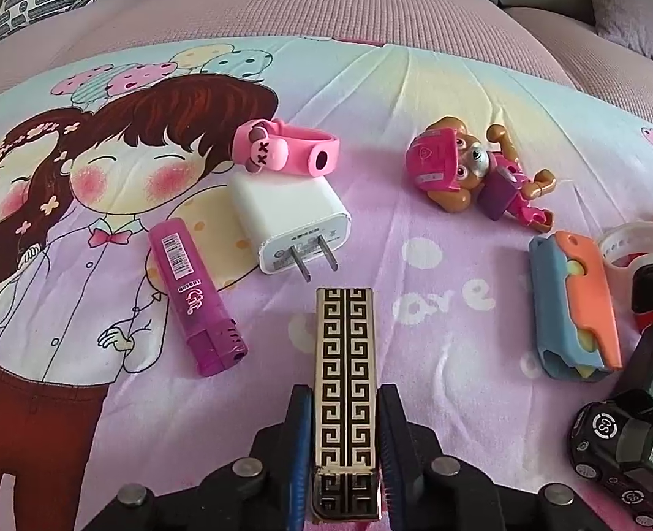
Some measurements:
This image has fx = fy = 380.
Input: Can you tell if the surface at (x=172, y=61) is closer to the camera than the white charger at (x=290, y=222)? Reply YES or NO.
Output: NO
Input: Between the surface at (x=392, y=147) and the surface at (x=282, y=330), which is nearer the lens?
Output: the surface at (x=282, y=330)
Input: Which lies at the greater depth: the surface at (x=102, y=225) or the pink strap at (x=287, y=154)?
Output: the surface at (x=102, y=225)
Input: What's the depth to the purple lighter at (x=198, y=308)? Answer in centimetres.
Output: around 13.8 centimeters
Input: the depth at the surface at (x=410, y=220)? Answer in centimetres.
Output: around 17.9 centimeters
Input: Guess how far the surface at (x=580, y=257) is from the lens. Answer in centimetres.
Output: around 14.8 centimeters
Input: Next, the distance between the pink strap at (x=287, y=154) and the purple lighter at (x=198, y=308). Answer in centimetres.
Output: around 7.1 centimeters
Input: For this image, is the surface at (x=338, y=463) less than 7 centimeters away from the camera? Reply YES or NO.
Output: NO
